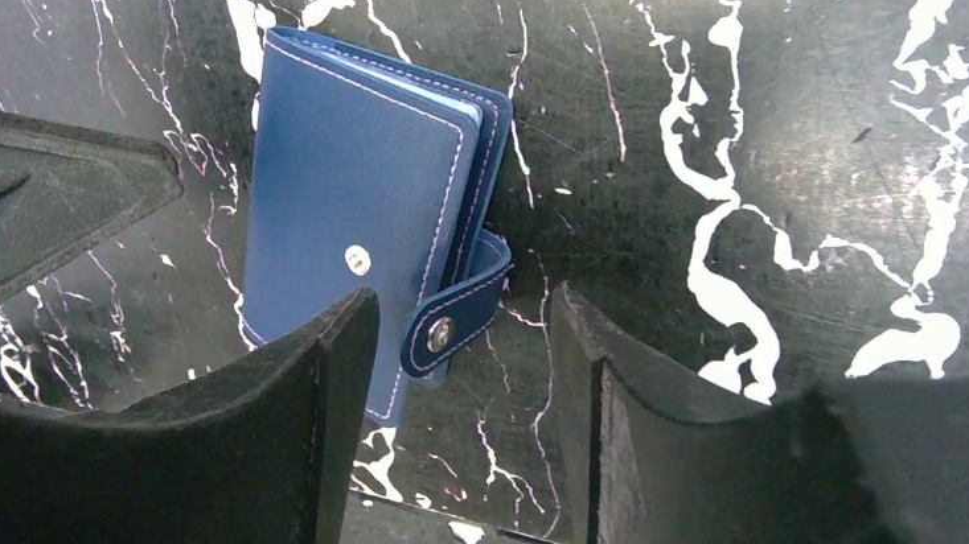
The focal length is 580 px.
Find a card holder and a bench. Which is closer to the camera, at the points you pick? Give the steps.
Card holder: pixel (354, 193), depth ≈ 16.0 cm
Bench: pixel (750, 83), depth ≈ 13.8 cm
Comparison: 13.8 < 16.0
Answer: bench
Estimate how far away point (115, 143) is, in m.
0.16
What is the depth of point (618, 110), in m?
0.15
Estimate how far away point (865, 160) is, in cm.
13.5
